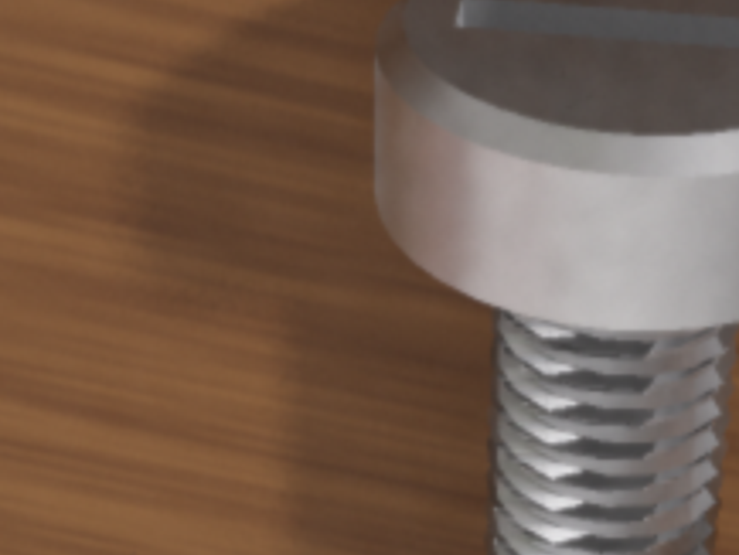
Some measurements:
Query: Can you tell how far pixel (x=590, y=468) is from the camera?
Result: Roughly 6.6 inches from the viewpoint.
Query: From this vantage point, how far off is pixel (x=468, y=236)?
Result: That's 5.9 inches.
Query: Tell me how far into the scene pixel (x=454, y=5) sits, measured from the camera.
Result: Around 6.2 inches.
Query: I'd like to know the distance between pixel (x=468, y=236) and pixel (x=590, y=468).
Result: Looks like 1.1 inches.
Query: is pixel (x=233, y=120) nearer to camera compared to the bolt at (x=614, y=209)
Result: no
